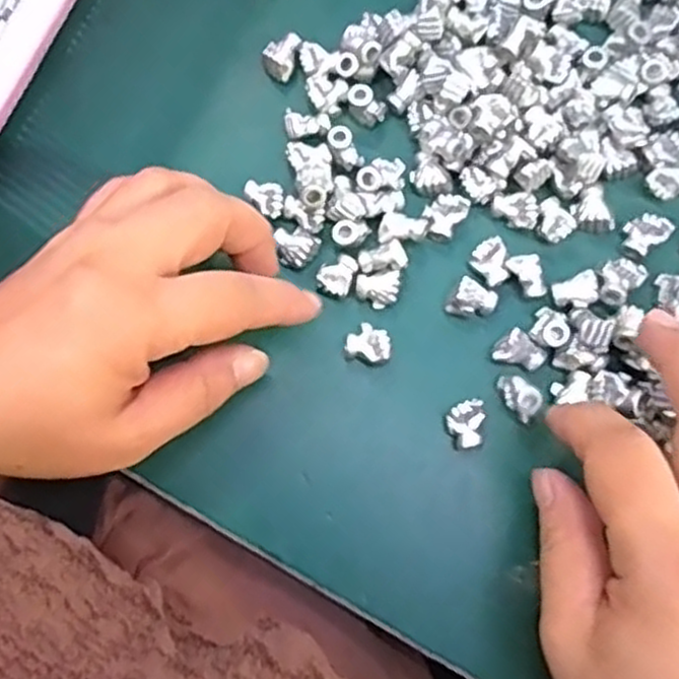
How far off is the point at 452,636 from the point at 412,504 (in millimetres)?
47

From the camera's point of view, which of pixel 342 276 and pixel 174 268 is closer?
pixel 174 268

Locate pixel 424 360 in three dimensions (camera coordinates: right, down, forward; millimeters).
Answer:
(32, 8, 296)

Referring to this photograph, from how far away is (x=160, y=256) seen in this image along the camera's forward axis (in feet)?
0.772

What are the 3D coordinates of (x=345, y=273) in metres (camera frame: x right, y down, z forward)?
(0.002, -0.026, 0.294)

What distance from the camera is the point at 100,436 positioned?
0.233m

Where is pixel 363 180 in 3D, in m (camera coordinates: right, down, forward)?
(0.009, -0.062, 0.294)

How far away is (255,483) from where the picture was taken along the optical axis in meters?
0.283

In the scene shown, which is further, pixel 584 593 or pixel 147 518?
pixel 147 518

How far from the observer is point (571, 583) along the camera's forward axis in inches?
9.68

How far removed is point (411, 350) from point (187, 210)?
105mm

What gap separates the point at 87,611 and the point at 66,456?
0.194 ft

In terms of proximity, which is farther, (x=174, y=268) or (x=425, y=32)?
(x=425, y=32)

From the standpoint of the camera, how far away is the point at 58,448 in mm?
233

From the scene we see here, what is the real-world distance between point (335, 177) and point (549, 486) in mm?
138

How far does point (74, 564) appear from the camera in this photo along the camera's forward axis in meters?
0.202

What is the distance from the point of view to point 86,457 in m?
0.237

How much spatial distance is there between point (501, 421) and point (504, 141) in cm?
10.9

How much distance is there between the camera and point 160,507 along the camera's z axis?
29.1 cm

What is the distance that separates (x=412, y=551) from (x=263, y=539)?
5.5 cm

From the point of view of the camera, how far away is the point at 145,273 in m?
0.226
